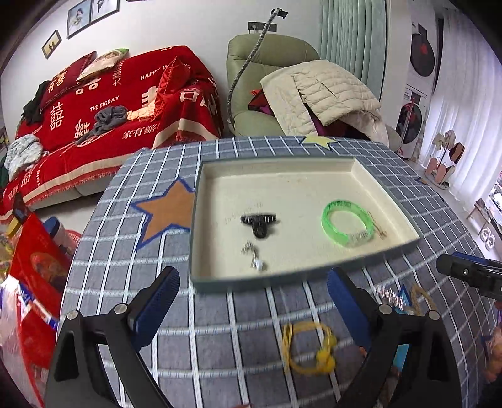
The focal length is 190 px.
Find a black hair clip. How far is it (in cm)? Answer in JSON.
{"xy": [259, 221], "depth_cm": 22.9}
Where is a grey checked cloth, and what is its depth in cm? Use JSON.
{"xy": [213, 351], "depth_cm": 13.7}
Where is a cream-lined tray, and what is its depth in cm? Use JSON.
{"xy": [295, 189], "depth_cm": 30.0}
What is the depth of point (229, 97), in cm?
73.0
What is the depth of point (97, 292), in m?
0.162
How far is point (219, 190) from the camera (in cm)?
29.5
